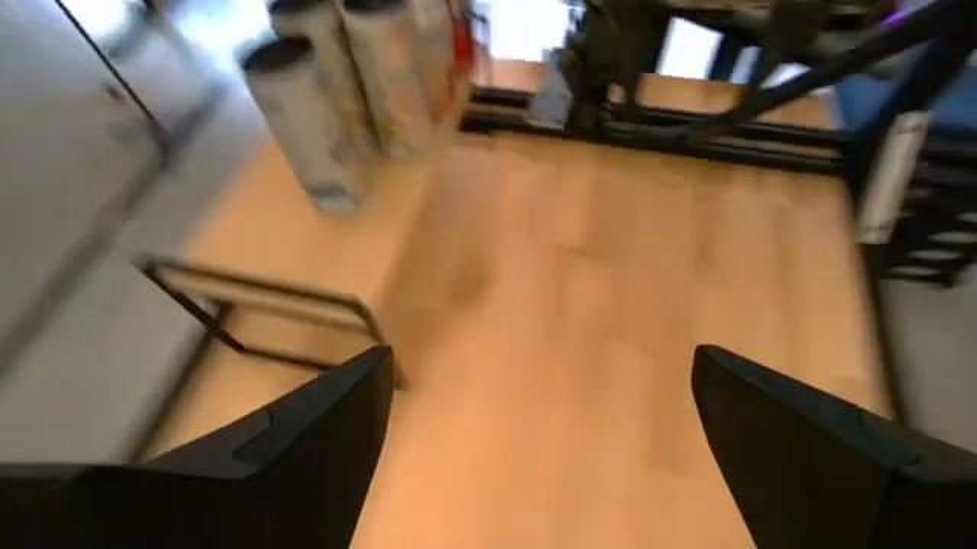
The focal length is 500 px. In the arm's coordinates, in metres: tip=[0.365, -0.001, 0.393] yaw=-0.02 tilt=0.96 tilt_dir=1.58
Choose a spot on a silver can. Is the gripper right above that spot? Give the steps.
Silver can: pixel (310, 23)
Spot straight below the gripper: below the image
Error right in the image ≈ -0.156 m
Error up in the image ≈ 0.332 m
Image right, in the arm's axes = (cos(yaw), sin(yaw)) = (cos(-0.02), sin(-0.02)) = (1.000, -0.020)
Image up, in the arm's axes = (-sin(yaw), cos(yaw)) = (0.020, 1.000)
Move = error right * image right + error up * image up = -0.156 * (1.000, -0.020) + 0.332 * (0.020, 1.000) = (-0.149, 0.335) m
Goal = tip + move = (0.365, -0.001) + (-0.149, 0.335) = (0.216, 0.334) m
Length of the move = sqrt((-0.149)^2 + 0.335^2) = 0.367 m
Lined up (within 0.02 m)? 0.367 >= 0.02, so no
